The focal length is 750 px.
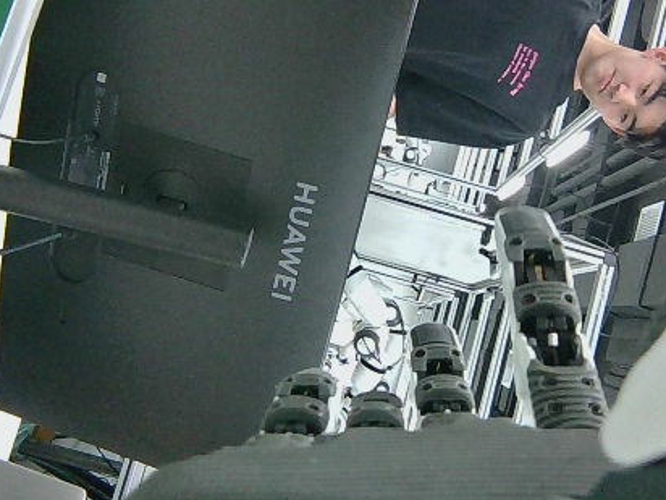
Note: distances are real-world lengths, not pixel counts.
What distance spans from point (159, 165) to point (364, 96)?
189mm

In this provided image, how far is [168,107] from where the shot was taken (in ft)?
2.114

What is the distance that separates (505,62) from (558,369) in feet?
4.873

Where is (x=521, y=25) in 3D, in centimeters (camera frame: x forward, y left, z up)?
(154.3, -39.5, 47.2)

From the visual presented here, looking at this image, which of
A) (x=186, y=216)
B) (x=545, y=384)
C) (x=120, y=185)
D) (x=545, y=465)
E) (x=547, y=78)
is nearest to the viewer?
(x=545, y=465)

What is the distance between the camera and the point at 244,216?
2.127 feet

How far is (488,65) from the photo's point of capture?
5.137ft

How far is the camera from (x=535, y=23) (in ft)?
5.078

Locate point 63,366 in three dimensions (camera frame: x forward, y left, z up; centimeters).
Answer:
(72.9, 25.2, -10.9)

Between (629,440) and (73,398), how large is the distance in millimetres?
721

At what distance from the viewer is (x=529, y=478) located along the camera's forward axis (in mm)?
93

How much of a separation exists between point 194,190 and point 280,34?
15.1 centimetres

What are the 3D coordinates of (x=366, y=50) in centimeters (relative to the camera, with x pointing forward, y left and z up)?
(59.8, -2.7, 15.9)

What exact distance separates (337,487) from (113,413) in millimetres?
676

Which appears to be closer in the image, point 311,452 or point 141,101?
point 311,452

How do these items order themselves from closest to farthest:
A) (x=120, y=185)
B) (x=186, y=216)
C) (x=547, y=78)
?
(x=186, y=216) → (x=120, y=185) → (x=547, y=78)

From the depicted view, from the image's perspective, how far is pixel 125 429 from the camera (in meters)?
0.727

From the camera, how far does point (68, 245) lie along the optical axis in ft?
2.288

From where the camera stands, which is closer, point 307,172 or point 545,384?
point 545,384

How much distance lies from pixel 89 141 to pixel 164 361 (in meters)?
0.206

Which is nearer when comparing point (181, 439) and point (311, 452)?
point (311, 452)

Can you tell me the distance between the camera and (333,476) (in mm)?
97

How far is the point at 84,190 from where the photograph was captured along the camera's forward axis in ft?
1.947
